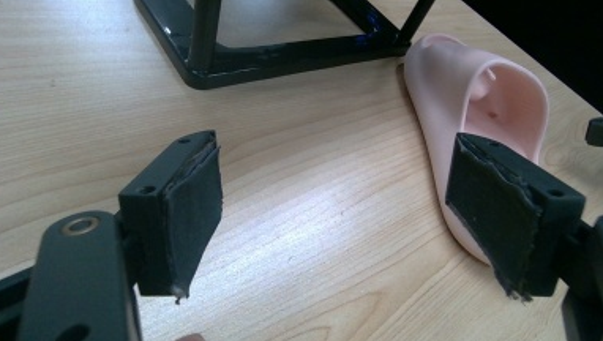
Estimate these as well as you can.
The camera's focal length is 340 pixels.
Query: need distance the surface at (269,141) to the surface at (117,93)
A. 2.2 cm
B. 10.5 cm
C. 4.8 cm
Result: B.
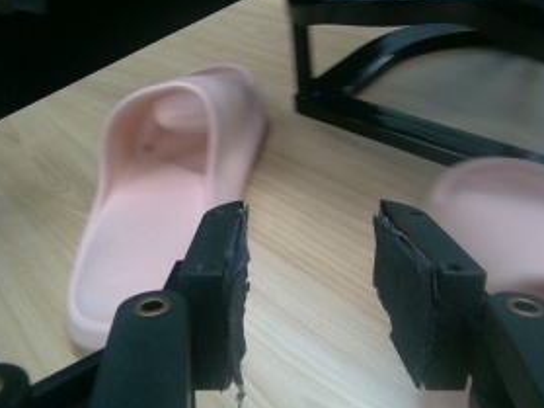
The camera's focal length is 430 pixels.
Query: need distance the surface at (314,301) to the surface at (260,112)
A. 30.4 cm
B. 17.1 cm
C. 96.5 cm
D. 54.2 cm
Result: B.
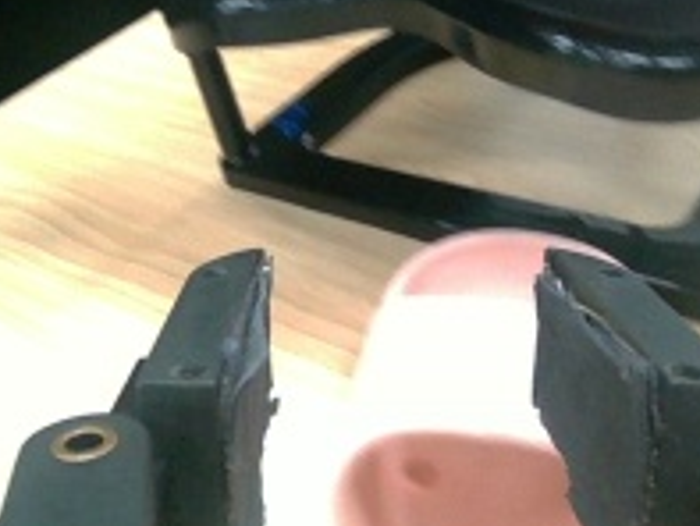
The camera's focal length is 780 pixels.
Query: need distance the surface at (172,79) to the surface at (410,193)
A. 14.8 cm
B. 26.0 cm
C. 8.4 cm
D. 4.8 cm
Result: B.
